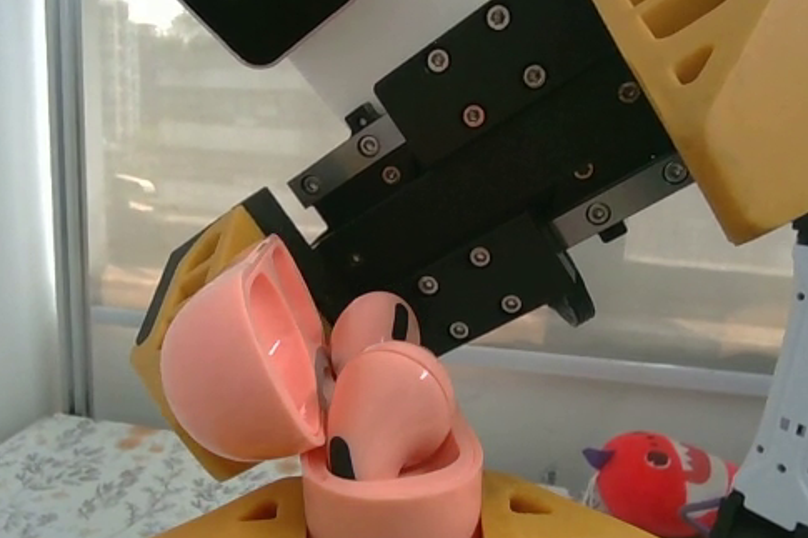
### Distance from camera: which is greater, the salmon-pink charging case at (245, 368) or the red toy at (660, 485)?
The red toy

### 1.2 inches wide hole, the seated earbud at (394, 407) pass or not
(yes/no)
Yes

